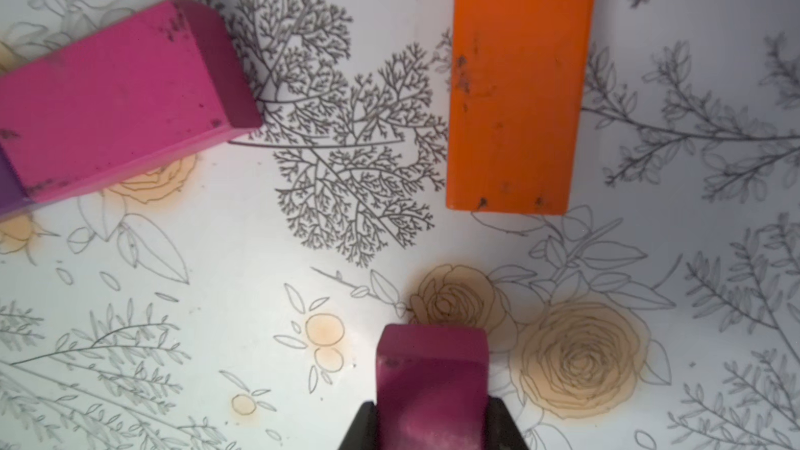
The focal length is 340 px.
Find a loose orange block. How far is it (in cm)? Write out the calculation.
Location: (523, 64)
Endpoints: (452, 59), (585, 65)
Size in pixels = √((585 - 452)² + (65 - 59)²) = 133 px
Real size ≈ 2.9 cm
Distance from the camera = focal length · real size / size in pixels = 340 · 2.9 / 133 = 7.4 cm
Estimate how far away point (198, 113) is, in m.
0.082
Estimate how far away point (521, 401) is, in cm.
11.1
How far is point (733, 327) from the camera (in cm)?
10.0
